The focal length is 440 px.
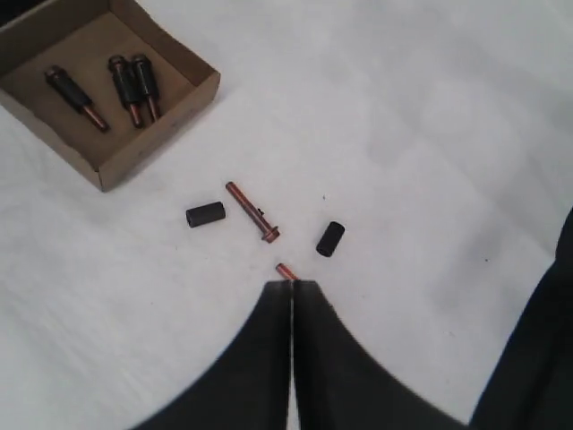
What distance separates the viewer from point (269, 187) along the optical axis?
437 millimetres

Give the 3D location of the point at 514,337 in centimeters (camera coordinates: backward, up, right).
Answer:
(-47.4, -15.0, 24.1)

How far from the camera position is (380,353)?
0.422 m

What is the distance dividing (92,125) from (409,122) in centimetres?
33.9

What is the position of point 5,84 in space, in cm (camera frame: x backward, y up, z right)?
(-38.5, 9.6, -24.3)

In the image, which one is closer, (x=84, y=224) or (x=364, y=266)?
(x=84, y=224)

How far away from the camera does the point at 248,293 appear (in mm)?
400

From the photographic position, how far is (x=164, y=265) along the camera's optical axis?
38.5 centimetres

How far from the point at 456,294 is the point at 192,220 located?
284mm

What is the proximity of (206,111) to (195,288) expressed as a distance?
17.2 cm

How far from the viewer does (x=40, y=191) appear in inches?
14.64

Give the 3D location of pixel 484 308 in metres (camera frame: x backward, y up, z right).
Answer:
(-0.474, -0.120, 0.210)

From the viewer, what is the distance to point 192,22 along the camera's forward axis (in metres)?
0.464

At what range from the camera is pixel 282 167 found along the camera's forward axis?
17.64 inches

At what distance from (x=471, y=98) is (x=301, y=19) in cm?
23.5

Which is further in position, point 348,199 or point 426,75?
point 426,75

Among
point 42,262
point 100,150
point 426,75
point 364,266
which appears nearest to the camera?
point 42,262

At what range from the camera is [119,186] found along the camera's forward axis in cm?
39.3

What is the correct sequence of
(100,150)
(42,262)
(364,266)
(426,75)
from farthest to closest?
1. (426,75)
2. (364,266)
3. (100,150)
4. (42,262)

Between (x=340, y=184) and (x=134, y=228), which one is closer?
(x=134, y=228)

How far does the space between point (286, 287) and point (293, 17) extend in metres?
0.458

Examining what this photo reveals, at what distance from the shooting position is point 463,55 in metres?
0.578

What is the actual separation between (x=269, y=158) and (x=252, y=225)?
73mm
